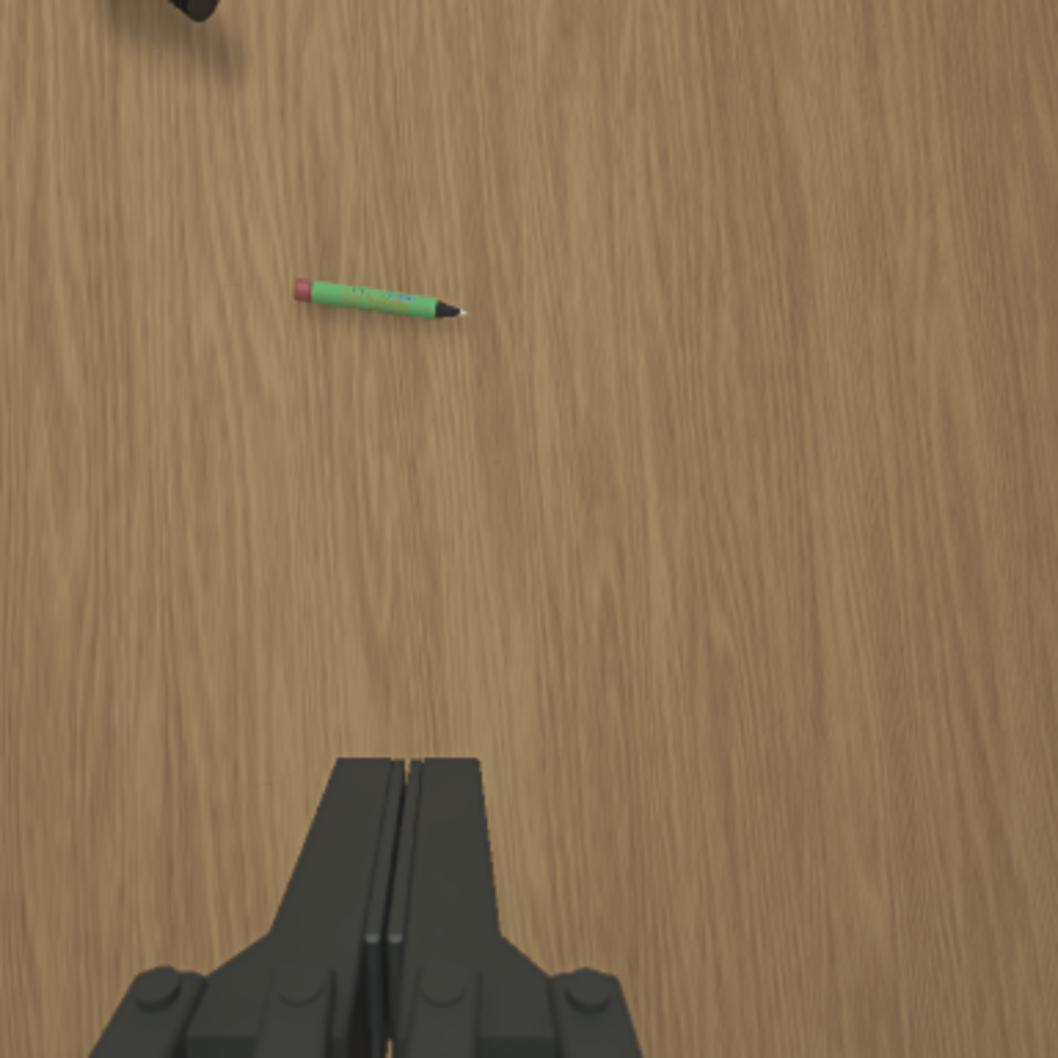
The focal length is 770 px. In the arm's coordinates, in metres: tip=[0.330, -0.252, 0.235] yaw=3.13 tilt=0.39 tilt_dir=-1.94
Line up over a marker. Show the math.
Marker: pixel (373, 298)
Spot straight below the gripper: (373, 663)
Error right in the image ~ -0.003 m
Error up in the image ~ 0.196 m
Image right, in the arm's axes = (cos(yaw), sin(yaw)) = (cos(3.13), sin(3.13)) = (-1.000, 0.012)
Image up, in the arm's axes = (-sin(yaw), cos(yaw)) = (-0.012, -1.000)
Move = error right * image right + error up * image up = -0.003 * (-1.000, 0.012) + 0.196 * (-0.012, -1.000) = (0.001, -0.196) m
Goal = tip + move = (0.330, -0.252) + (0.001, -0.196) = (0.331, -0.448) m
Distance to move = sqrt(0.001**2 + (-0.196)**2) = 0.196 m
Lined up already (within 0.02 m)? 0.196 >= 0.02, so no
